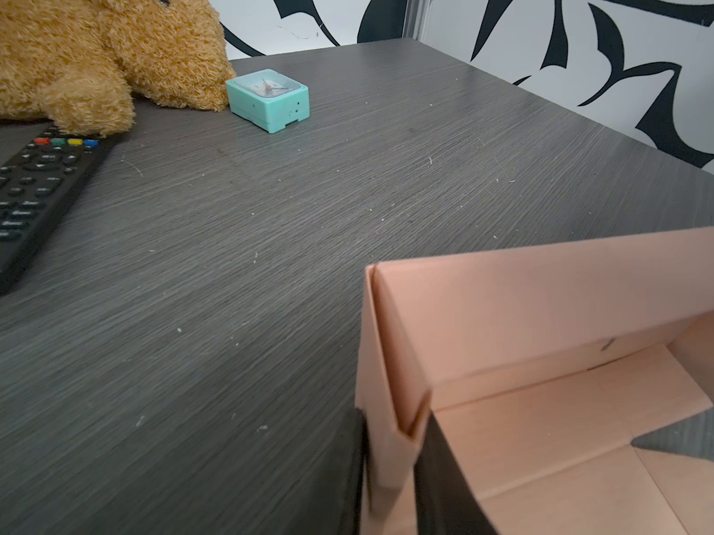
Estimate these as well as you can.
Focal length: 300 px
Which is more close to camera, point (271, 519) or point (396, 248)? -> point (271, 519)
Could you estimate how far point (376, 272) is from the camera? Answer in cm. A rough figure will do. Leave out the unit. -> 8
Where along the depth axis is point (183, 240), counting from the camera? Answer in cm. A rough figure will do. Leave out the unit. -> 21
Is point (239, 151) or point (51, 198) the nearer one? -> point (51, 198)
